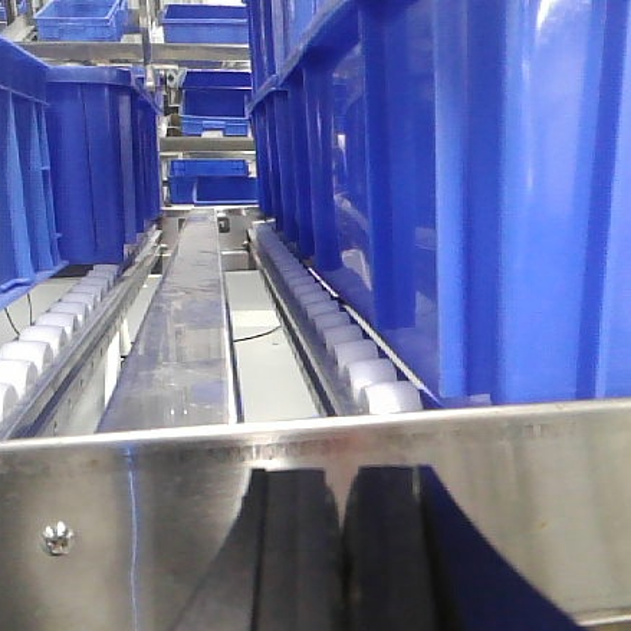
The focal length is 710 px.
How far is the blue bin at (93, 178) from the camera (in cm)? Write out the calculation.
Real size ≈ 16.7 cm
Edges: (93, 68), (93, 262)
Size in the image = 262 − 68 = 194 px
Depth = focal length × real size ÷ size in the image = 710 × 16.7 ÷ 194 = 61.1 cm
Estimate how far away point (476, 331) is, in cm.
24.1
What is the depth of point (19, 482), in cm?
19.3
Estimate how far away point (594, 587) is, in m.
0.216
